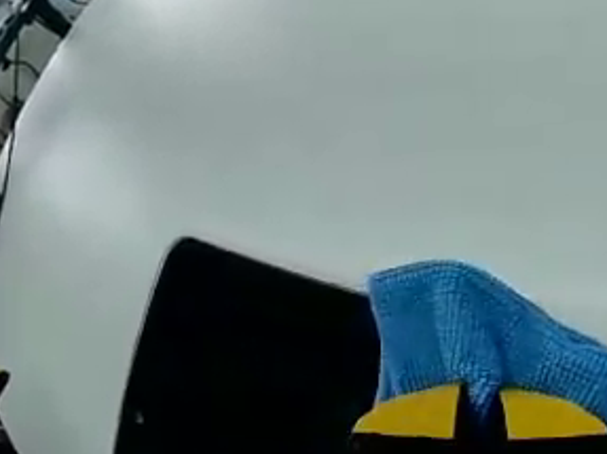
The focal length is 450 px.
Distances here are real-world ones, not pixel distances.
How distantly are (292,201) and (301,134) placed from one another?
0.037 m

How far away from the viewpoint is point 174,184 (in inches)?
10.03

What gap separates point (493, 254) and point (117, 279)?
8.43 inches

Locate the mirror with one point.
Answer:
(231,364)

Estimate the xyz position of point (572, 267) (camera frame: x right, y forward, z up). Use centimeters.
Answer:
(8.6, 12.5, -1.5)

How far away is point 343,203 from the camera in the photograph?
0.605ft

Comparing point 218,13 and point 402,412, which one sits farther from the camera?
point 218,13

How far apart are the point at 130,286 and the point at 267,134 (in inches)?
4.65

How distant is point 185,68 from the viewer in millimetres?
307

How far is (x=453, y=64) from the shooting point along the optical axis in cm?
18.3

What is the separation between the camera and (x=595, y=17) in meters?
0.153

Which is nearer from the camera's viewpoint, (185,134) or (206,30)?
(185,134)

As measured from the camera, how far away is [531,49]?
164 mm

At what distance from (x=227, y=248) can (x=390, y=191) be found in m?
0.082

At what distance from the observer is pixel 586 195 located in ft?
0.428

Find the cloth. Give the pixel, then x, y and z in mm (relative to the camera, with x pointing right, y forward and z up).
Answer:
(474, 334), at (43, 107, -29)

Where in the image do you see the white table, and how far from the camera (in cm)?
(601, 15), 15.1 cm

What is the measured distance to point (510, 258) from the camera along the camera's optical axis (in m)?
0.138

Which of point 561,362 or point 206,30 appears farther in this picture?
point 206,30

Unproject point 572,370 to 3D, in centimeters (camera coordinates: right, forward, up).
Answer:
(6.5, 9.4, -3.9)
